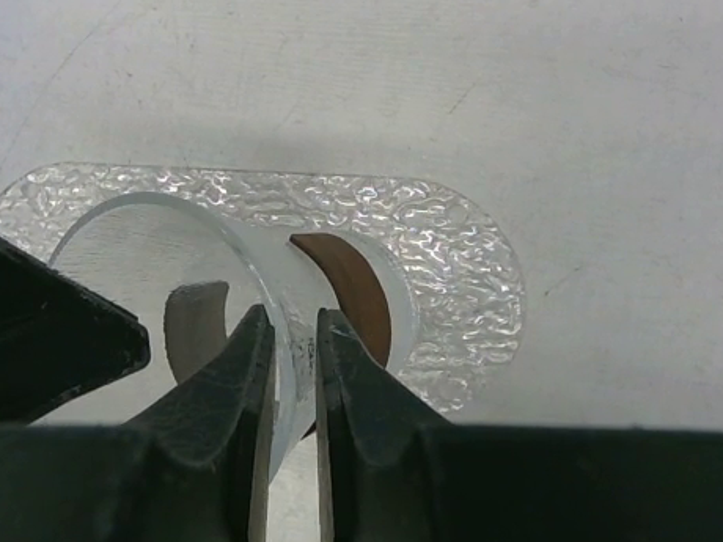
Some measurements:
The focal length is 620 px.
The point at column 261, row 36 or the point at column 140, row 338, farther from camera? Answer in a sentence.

The point at column 261, row 36 lies farther out.

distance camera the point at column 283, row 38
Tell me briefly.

Roughly 31.6 centimetres.

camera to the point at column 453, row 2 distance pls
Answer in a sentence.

That's 30.8 centimetres.

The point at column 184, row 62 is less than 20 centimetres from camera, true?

No

